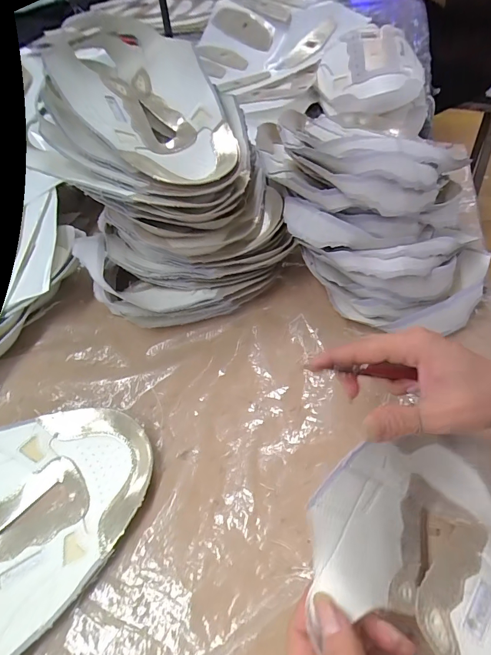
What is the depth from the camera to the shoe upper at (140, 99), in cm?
41.7
